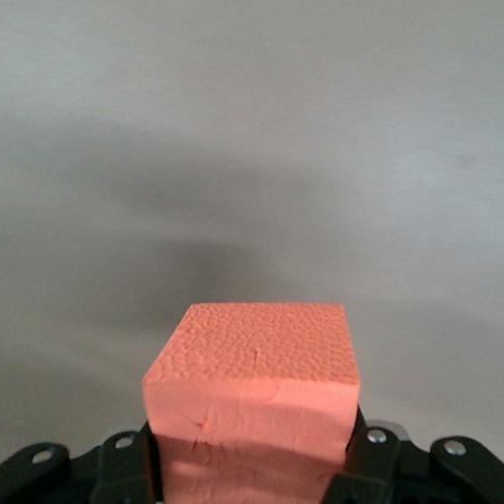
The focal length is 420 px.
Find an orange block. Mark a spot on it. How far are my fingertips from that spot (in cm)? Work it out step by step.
Where the fingertips would meet: at (261, 397), depth ≈ 16.4 cm
Orange block: at (251, 386), depth ≈ 11.4 cm
Ahead = object depth − fingertip depth = 11.4 − 16.4 = -5.0 cm
Right of the fingertips ≈ 0.1 cm
Down from the fingertips ≈ -2.1 cm
Straight-line distance = √(ahead² + right² + down²) = √((-5.0)² + 0.1² + (-2.1)²) = 5.4 cm
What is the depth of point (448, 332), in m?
0.302
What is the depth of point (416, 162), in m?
0.284
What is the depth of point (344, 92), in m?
0.279
